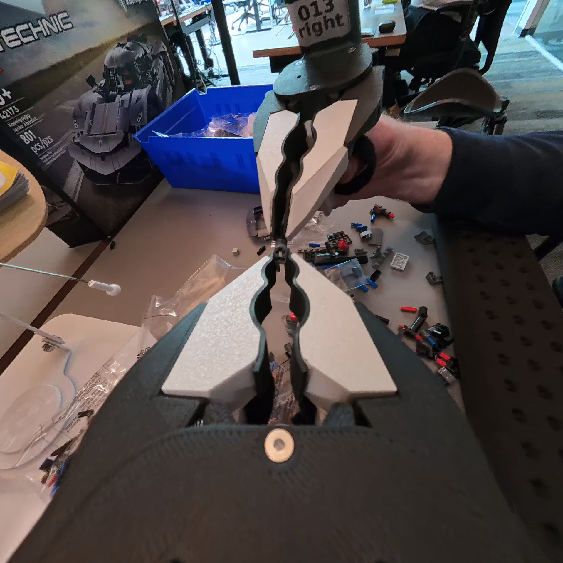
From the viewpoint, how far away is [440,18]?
4.211 feet

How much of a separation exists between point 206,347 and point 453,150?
30.3cm

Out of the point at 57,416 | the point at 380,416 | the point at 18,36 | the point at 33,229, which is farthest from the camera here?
the point at 18,36

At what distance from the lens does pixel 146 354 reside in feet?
0.243

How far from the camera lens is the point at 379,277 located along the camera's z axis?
29.6 cm

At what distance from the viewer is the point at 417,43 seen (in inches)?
53.69

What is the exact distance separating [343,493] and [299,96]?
0.705ft

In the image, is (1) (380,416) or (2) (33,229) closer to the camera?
(1) (380,416)

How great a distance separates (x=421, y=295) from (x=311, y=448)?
275 millimetres

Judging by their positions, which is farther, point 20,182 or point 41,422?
point 41,422

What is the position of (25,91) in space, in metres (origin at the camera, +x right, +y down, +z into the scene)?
(-0.308, -0.229, 0.284)

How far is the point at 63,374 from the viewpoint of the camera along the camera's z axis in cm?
26.9

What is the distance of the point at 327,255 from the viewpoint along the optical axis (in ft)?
1.061

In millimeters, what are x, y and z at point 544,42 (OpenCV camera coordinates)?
(2760, -2516, 2480)

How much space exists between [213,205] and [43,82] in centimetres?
24.8

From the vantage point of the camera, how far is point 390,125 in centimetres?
20.2

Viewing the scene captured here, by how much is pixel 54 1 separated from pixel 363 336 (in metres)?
0.533

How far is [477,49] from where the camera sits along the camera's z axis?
1.400m

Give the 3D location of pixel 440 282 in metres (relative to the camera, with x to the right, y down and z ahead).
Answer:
(0.185, 0.000, 0.276)

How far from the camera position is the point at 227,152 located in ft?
1.207

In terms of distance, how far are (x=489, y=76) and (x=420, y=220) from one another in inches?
122.22

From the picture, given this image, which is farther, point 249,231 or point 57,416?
point 249,231

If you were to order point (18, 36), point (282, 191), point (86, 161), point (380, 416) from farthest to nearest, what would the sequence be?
point (86, 161)
point (18, 36)
point (282, 191)
point (380, 416)
